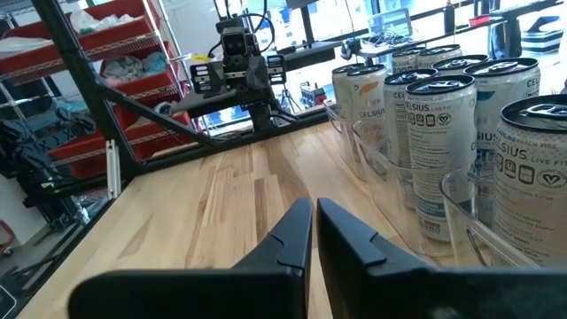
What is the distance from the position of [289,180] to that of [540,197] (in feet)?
1.282

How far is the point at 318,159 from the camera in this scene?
0.564 metres

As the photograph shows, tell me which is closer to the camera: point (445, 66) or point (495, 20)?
point (445, 66)

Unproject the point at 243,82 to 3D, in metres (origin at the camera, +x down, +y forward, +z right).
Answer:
(-0.150, 0.562, -0.093)

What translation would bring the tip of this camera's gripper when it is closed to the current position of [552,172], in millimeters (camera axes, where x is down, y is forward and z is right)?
(-12, 29, 117)

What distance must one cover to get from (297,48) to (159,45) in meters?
1.600

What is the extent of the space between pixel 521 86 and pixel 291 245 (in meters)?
0.266

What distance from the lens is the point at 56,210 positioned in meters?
2.800

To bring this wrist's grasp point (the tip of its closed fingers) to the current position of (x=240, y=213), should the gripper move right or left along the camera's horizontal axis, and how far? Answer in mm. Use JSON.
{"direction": "left", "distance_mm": 89}

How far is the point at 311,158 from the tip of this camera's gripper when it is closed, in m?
0.469

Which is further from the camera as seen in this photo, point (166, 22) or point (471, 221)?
point (166, 22)

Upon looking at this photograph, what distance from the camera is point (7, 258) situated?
2400 mm

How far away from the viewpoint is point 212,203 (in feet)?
1.653

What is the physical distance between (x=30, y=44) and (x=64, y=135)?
75.28 inches

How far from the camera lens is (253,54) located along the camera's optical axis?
1.889ft

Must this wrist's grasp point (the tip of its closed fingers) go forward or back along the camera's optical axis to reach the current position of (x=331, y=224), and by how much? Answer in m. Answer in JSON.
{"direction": "back", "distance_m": 0.029}

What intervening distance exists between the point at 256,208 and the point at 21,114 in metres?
2.812

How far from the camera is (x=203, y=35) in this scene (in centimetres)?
289.1

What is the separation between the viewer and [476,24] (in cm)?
241.5

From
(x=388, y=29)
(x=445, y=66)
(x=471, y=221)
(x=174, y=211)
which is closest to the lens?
(x=471, y=221)

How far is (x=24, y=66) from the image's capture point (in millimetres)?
2087

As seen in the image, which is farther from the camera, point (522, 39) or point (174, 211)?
point (522, 39)

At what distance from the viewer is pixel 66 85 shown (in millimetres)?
2529

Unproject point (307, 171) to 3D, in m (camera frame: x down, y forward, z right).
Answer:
(0.022, 0.527, 0.032)

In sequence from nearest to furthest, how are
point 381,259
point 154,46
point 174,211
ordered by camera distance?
point 381,259 < point 174,211 < point 154,46

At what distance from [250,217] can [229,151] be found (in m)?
0.339

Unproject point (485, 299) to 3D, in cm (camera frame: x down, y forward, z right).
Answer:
(1.7, 3.5, 2.4)
